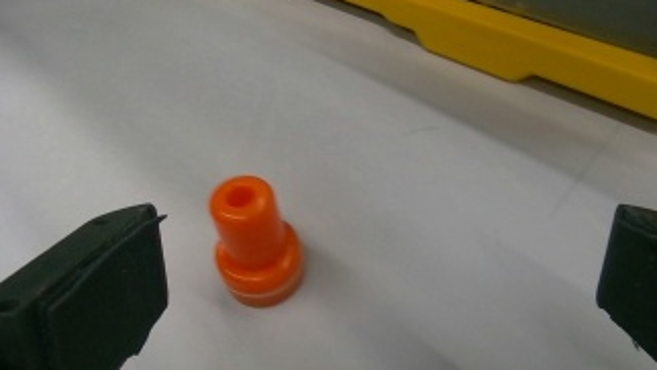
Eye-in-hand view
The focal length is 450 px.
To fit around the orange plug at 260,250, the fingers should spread 2.3 cm.
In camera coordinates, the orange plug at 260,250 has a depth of 12.3 cm.
